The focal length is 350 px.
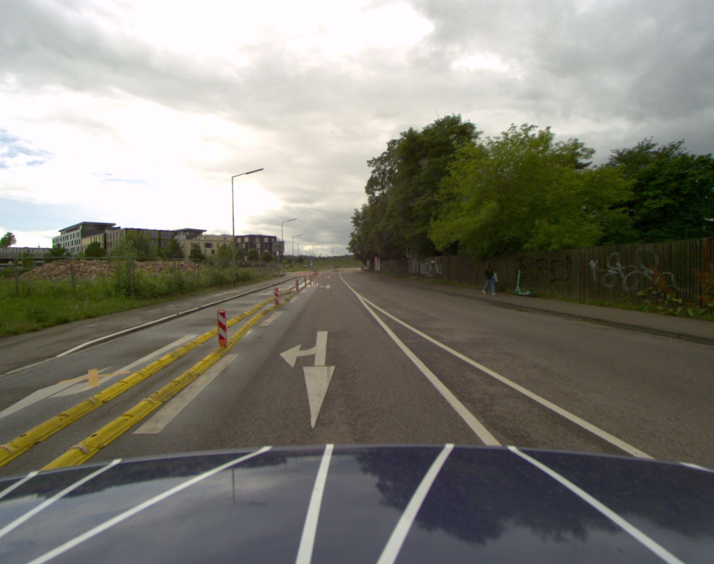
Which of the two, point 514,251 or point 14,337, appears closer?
point 14,337

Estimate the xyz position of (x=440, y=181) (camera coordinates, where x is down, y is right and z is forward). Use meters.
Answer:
(-7.11, 5.67, 25.14)

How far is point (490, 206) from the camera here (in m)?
14.9

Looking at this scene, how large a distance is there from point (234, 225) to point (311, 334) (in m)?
20.0

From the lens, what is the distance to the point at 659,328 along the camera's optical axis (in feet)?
30.5

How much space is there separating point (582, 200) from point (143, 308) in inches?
716

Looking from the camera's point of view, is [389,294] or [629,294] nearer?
[629,294]

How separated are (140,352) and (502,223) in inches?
746

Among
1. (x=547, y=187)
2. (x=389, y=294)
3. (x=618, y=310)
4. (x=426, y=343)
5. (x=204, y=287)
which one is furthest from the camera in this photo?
(x=204, y=287)

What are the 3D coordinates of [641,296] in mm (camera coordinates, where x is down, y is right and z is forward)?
(392, 8617, 11587)

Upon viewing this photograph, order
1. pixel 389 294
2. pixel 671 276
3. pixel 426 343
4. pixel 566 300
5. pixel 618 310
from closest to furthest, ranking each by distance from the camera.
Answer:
pixel 426 343 → pixel 671 276 → pixel 618 310 → pixel 566 300 → pixel 389 294

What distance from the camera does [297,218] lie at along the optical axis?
178ft

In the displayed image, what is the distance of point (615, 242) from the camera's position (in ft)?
150

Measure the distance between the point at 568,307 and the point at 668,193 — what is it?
170 feet

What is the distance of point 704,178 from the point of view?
1836 inches

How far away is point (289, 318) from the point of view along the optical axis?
1121 cm

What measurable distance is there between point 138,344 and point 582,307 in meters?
13.9

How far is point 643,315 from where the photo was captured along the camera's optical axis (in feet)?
36.6

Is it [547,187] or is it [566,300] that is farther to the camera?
[547,187]

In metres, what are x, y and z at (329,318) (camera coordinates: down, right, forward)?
(1.12, -0.92, 10.99)

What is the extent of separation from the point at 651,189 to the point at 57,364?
65426mm

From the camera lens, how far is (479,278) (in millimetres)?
21540

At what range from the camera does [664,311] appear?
10966 mm
